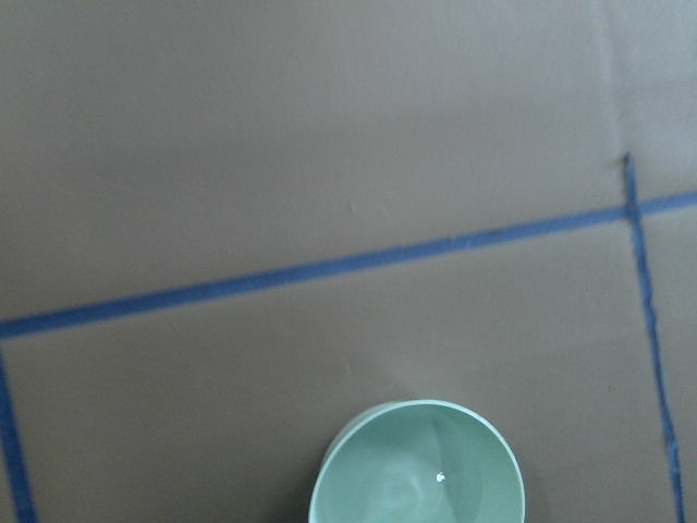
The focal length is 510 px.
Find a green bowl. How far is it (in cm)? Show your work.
Location: (425, 460)
Opposite edges: (323, 461), (515, 461)
Apparent span = 515 - 323 = 192 px
Actual span ≈ 11.8 cm
Distance from the camera = focal length · actual span / apparent span = 510 · 11.8 / 192 = 31.3 cm
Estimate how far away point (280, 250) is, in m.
0.306
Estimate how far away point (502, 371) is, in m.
0.334
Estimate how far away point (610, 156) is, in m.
0.355
